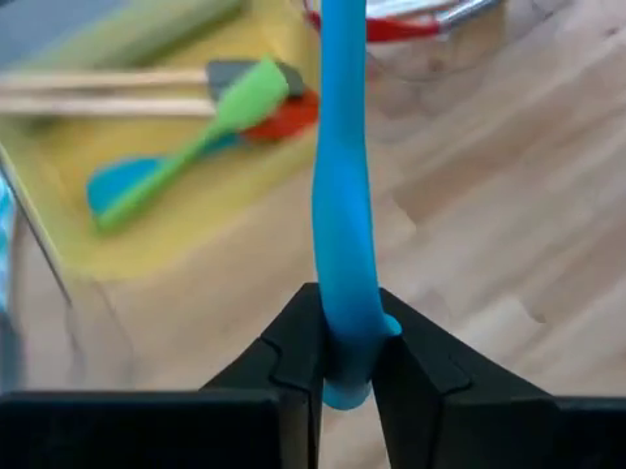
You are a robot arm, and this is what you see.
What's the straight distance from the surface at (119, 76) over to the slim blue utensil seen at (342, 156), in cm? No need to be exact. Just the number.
35
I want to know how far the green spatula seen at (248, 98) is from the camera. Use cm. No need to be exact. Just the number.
35
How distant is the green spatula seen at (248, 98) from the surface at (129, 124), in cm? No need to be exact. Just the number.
12
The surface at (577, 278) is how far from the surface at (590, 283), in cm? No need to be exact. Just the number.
1
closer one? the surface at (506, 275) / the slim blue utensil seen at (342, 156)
slim blue utensil seen at (342, 156)
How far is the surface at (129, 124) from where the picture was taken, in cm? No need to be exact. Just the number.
39
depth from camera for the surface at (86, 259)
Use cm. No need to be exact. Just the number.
35
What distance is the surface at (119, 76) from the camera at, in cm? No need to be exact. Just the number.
37
